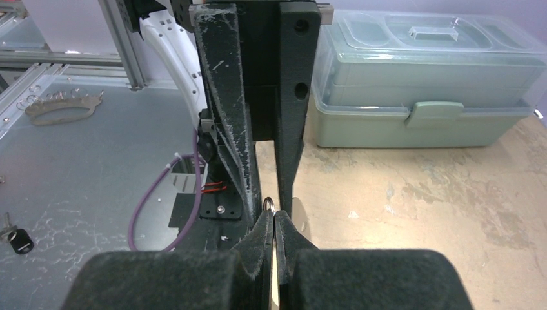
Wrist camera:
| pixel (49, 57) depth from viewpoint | 81.0 centimetres |
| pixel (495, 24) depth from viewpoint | 54.5 centimetres |
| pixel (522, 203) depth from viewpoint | 52.7 centimetres |
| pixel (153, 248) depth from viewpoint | 42.9 centimetres |
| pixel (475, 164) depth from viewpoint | 58.7 centimetres |
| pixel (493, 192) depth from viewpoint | 54.0 centimetres |
